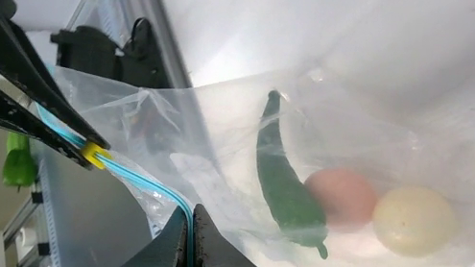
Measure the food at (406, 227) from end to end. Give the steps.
Actual size ≈ 5.4 cm
Edge pixels: (387, 247), (439, 195)
Apparent size = √((439 - 387)² + (247 - 195)²) = 74 px
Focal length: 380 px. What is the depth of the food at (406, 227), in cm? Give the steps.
Depth = focal length · actual size / apparent size = 380 · 5.4 / 74 = 27.7 cm
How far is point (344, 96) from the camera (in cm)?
32.5
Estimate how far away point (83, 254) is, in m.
0.71
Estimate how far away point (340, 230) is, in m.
0.32
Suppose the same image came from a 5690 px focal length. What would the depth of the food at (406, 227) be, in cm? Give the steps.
Depth = focal length · actual size / apparent size = 5690 · 5.4 / 74 = 415.2 cm
